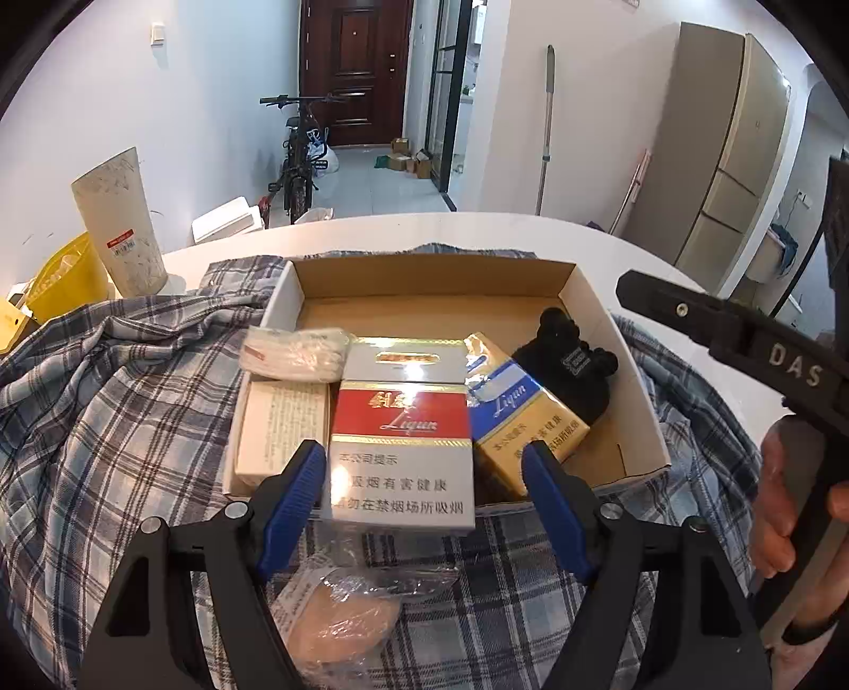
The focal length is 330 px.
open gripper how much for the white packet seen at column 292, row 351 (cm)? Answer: 2.4 cm.
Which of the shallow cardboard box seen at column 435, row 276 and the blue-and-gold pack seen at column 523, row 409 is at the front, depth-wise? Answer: The blue-and-gold pack.
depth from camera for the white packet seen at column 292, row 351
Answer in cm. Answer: 14.5 cm.
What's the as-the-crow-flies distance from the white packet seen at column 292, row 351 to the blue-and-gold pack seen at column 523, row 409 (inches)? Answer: 4.6 in.
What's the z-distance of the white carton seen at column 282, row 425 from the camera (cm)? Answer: 13.5 cm.
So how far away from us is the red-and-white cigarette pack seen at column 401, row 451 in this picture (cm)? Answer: 12.1 cm.
